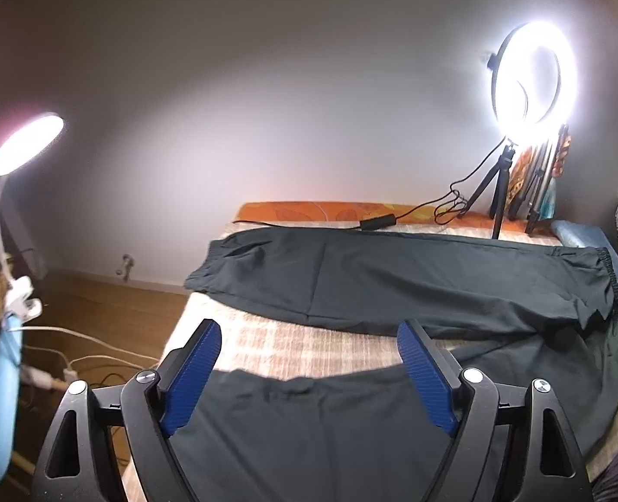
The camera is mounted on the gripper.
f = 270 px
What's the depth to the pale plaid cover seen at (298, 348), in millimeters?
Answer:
It's 286 millimeters away.
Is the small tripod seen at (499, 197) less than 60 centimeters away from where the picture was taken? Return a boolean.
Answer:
true
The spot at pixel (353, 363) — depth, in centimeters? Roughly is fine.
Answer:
The spot at pixel (353, 363) sits about 27 centimeters away.
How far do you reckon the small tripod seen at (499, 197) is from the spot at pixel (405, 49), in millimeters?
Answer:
Roughly 332 millimeters.
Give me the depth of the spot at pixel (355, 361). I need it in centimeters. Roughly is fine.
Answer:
Depth: 27 centimeters.
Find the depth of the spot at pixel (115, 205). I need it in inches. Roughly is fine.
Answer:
I'd say 23 inches.
